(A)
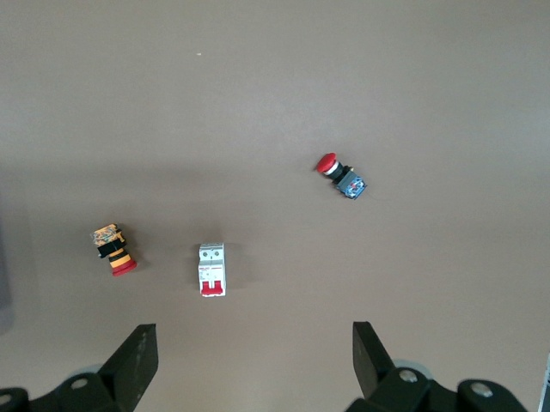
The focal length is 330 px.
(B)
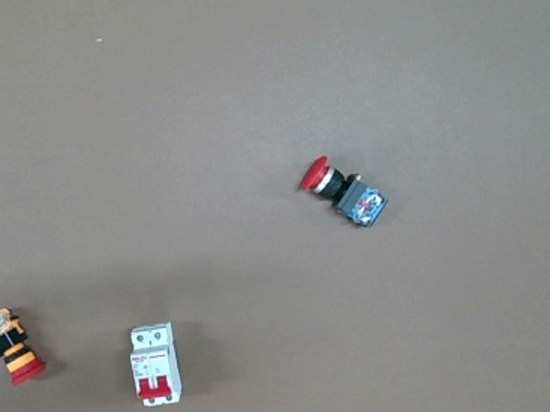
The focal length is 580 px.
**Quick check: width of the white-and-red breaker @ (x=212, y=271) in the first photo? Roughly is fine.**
4 centimeters

